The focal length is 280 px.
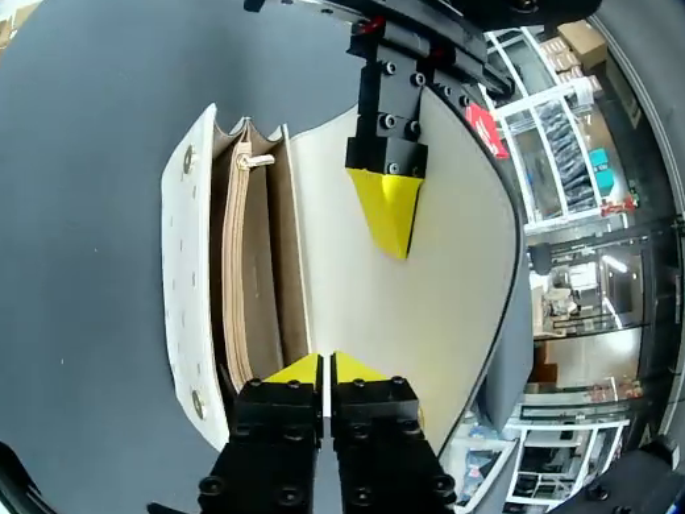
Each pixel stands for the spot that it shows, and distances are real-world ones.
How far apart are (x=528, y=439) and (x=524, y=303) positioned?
2.229 meters

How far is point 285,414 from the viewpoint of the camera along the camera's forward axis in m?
0.066

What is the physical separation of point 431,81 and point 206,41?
332 millimetres

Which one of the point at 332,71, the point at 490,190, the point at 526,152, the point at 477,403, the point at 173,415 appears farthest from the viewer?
the point at 526,152

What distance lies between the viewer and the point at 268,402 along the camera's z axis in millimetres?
69

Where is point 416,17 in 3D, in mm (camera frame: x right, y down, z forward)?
(29, -86, 70)

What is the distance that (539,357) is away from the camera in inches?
149.37

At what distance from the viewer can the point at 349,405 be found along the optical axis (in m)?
0.069

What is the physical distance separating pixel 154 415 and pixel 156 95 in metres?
0.315

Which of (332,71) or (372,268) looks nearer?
(372,268)

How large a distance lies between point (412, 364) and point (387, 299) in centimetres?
3.2

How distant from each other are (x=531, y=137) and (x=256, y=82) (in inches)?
129.06

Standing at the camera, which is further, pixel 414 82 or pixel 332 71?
pixel 332 71

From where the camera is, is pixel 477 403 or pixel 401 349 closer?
pixel 401 349

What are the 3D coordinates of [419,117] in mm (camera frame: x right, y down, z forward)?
(32, -56, 99)

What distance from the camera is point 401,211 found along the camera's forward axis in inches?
4.20

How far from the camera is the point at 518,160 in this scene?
86.46 inches

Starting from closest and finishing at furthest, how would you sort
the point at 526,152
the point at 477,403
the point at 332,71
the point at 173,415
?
the point at 173,415
the point at 332,71
the point at 477,403
the point at 526,152

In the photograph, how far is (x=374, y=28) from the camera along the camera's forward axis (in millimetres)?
78

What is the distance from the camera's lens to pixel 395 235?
0.112 meters

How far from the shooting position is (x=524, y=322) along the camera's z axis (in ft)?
3.552

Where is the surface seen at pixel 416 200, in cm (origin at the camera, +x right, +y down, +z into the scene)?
(3.0, -2.2, 10.8)

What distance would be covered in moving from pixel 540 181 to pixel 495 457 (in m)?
2.552
